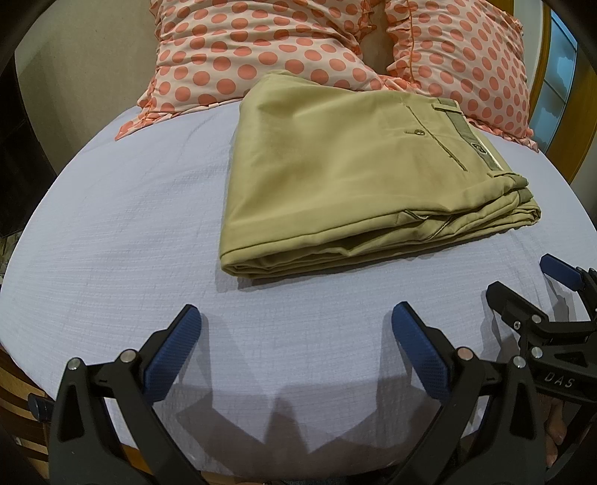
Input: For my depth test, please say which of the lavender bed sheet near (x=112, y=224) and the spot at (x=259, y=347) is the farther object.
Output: The lavender bed sheet near (x=112, y=224)
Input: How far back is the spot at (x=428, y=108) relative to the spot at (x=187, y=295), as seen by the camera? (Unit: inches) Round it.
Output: 4 inches
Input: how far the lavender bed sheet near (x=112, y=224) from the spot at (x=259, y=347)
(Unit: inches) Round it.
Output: 7 inches
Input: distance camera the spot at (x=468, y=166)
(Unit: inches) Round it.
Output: 6 inches
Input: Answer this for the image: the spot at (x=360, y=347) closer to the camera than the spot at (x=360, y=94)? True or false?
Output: True
